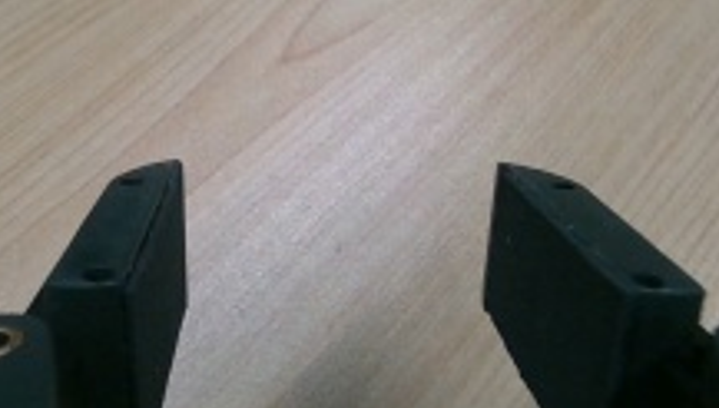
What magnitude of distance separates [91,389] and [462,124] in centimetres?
10.9

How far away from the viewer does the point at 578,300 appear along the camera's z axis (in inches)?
3.19

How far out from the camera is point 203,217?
14.7 cm

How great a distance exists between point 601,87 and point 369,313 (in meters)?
0.076

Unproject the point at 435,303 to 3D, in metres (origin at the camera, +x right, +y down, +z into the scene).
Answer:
(0.014, 0.019, 0.139)

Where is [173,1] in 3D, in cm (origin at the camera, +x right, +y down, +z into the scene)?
(-4.8, -5.2, 18.0)

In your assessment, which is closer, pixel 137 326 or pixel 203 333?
pixel 137 326

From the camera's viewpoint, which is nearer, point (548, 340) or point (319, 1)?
point (548, 340)

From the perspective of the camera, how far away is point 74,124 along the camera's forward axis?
0.519 feet

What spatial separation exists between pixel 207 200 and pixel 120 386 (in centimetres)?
8.0

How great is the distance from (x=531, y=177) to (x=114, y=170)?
94 mm

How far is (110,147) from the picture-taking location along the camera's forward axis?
15.5 centimetres

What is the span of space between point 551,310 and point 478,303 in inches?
2.09

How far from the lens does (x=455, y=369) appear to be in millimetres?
132

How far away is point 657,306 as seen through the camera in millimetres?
73

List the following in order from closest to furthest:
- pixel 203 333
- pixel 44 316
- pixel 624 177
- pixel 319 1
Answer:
pixel 44 316, pixel 203 333, pixel 624 177, pixel 319 1

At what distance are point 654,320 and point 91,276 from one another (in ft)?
0.182

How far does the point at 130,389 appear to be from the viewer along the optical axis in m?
0.072

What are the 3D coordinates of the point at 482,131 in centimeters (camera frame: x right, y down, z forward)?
(2.6, -1.6, 16.0)

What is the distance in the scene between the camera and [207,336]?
0.133 metres

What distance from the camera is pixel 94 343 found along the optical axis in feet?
0.228

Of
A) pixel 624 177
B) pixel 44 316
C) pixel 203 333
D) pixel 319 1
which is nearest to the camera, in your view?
pixel 44 316

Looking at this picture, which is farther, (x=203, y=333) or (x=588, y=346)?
(x=203, y=333)
